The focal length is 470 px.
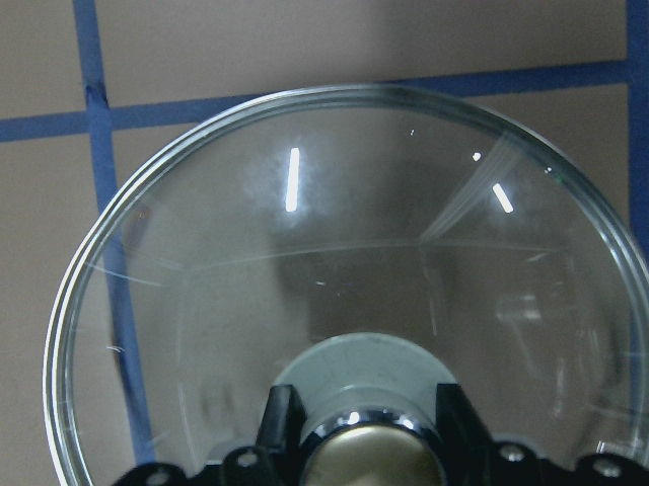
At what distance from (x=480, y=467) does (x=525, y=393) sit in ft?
0.415

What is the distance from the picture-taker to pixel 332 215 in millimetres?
222

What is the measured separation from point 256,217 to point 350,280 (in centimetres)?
5.4

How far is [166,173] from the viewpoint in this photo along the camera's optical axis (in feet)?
0.680

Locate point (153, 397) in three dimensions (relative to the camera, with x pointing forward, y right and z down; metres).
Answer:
(0.231, -0.087, 0.077)

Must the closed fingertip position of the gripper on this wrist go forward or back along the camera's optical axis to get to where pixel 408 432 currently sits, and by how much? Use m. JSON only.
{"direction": "back", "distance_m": 0.033}

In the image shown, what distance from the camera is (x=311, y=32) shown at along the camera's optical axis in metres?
0.204

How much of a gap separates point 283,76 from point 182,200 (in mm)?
73

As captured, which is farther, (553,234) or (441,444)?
(553,234)

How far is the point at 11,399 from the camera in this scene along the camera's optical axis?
0.218 metres

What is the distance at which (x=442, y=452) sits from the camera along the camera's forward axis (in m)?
0.128

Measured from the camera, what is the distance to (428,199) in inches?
8.66

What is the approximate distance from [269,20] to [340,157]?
0.219 ft

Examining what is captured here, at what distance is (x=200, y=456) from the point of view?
223mm

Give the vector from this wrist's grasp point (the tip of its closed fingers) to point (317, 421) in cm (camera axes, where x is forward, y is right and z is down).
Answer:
(-2.7, -1.5, -0.7)

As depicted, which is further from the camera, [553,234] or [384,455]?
[553,234]

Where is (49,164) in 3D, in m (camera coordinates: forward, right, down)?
(0.211, -0.126, -0.035)

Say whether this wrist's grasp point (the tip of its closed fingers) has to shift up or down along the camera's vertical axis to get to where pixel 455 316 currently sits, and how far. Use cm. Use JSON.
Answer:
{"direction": "up", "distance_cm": 2.3}

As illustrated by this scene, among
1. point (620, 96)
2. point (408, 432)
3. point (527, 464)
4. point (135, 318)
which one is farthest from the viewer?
point (135, 318)

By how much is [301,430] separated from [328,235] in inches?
4.10

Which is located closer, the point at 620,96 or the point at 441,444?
the point at 441,444

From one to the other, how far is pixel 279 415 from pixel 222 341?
0.327ft

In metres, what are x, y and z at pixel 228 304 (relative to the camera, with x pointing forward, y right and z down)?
(0.227, -0.049, 0.030)

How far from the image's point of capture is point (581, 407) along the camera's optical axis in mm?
219

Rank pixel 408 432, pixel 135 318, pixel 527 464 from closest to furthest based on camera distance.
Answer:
pixel 527 464 → pixel 408 432 → pixel 135 318

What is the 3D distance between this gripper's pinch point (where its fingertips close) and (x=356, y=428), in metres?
0.034

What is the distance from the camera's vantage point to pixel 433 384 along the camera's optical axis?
0.155 m
